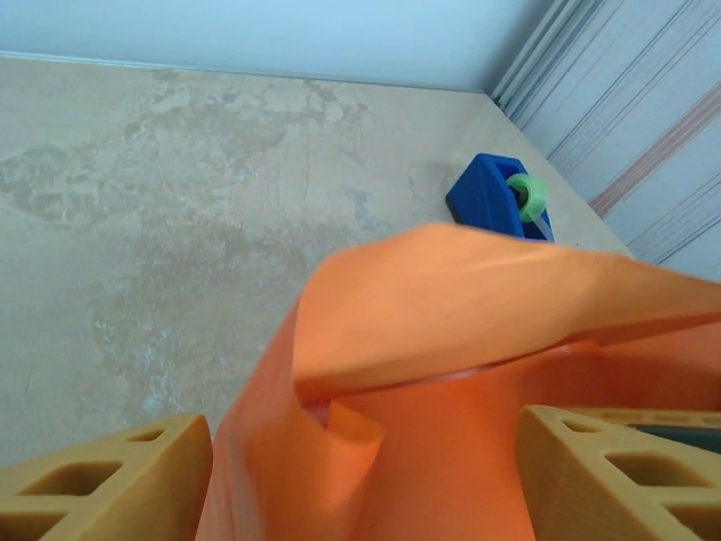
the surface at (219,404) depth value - 263 millimeters.
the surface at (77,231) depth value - 296 millimeters.
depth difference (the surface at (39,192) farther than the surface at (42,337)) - 55 millimeters.
